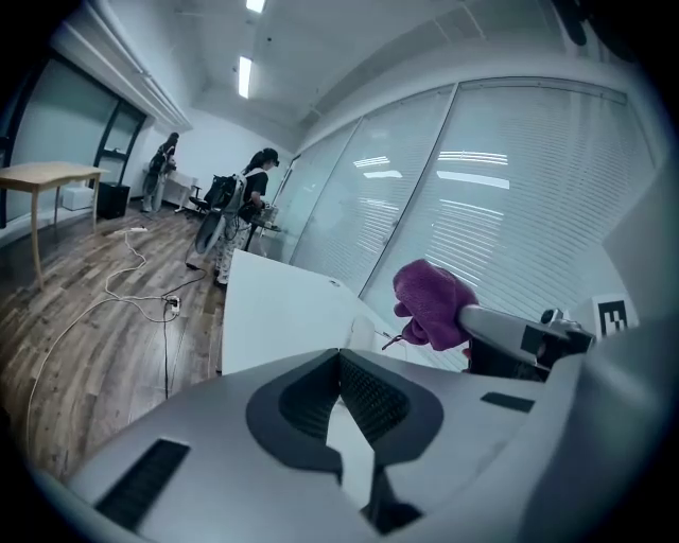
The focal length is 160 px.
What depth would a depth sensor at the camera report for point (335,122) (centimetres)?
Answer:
202.3
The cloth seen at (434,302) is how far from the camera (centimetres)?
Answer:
12.9
